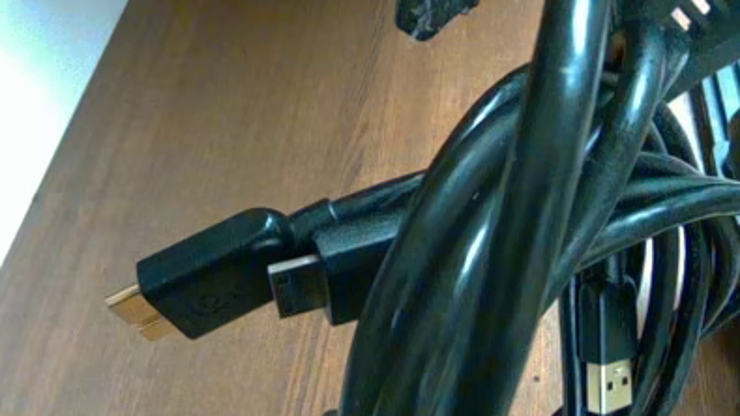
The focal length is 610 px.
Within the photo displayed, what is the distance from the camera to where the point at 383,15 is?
74.5cm

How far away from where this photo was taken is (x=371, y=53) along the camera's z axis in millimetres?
715

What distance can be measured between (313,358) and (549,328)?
7.85 inches

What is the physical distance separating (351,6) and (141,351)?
1.555 feet

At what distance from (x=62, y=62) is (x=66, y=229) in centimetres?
25.0

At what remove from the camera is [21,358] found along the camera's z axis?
62.1 cm

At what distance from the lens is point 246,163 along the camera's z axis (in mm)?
677

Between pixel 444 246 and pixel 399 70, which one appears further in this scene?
pixel 399 70

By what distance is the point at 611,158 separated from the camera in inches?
3.16

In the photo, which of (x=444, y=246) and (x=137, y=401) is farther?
(x=137, y=401)

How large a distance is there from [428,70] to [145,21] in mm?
466

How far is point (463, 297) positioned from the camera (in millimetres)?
68

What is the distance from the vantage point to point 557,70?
0.212 ft

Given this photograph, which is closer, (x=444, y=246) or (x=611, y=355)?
(x=444, y=246)

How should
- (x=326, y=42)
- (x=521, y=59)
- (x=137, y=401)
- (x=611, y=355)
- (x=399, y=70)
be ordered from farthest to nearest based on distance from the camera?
(x=326, y=42)
(x=399, y=70)
(x=521, y=59)
(x=137, y=401)
(x=611, y=355)

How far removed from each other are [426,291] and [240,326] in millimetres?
518

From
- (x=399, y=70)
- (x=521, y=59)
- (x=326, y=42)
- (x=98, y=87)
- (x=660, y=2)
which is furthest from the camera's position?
(x=98, y=87)

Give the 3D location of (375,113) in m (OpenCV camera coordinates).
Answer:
(0.007, -0.101, 0.659)

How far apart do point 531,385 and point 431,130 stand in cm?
27.9

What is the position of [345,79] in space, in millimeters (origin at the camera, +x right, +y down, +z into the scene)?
(-27, -146, 702)

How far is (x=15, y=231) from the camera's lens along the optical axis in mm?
732

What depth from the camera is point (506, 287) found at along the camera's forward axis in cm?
6.3

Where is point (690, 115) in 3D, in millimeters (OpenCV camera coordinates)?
(289, -84, 535)
